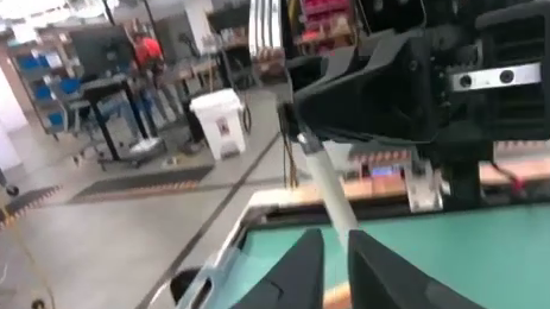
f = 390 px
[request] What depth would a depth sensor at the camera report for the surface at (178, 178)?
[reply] 11.9 ft
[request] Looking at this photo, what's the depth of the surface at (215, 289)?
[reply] 1.5 ft
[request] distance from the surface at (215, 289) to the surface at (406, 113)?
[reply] 1.2 ft
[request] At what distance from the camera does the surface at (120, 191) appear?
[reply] 12.0 ft
